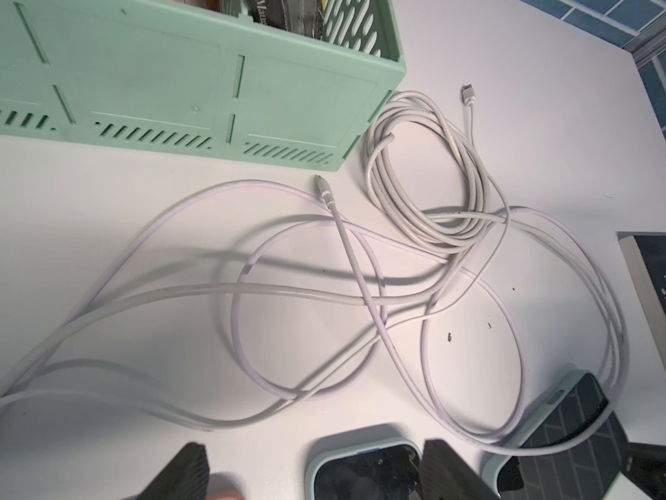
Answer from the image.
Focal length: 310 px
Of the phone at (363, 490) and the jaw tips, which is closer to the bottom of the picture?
The phone at (363, 490) is closer to the bottom edge than the jaw tips.
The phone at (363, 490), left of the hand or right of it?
Easy: right.
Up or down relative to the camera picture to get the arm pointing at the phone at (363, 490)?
Go down.
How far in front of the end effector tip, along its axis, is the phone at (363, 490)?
Close to 4.3 cm.
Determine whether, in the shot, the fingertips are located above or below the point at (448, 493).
In the shot, the fingertips are above the point at (448, 493).
